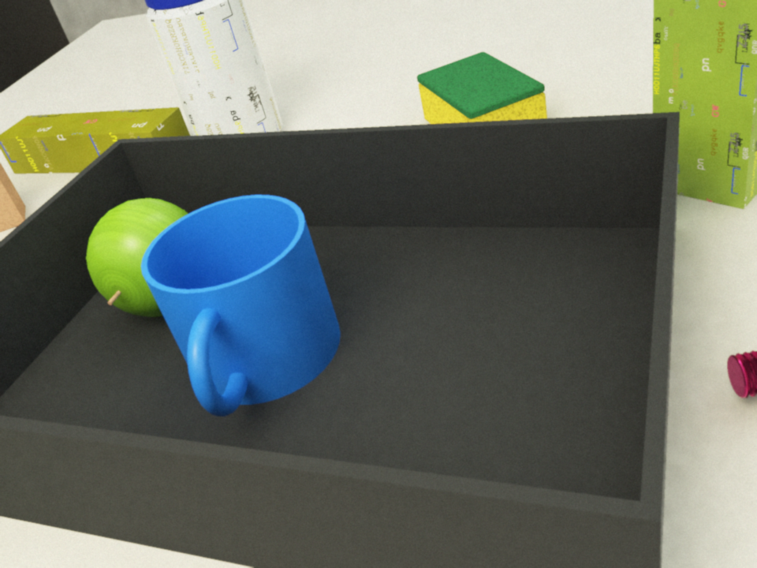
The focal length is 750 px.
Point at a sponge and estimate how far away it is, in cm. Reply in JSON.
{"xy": [479, 92], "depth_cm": 55.9}
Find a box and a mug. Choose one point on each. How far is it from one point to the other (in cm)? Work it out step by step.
Box: at (81, 136), depth ≈ 67.1 cm
Mug: at (251, 313), depth ≈ 36.3 cm
Gap across the image ≈ 25.2 cm
Depth gap = 67.1 - 36.3 = 30.8 cm
Total distance = √(gap across the image² + depth gap²) = √(25.2² + 30.8²) = 39.8 cm
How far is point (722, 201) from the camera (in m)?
0.452
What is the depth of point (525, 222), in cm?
47.2
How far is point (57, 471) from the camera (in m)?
0.322
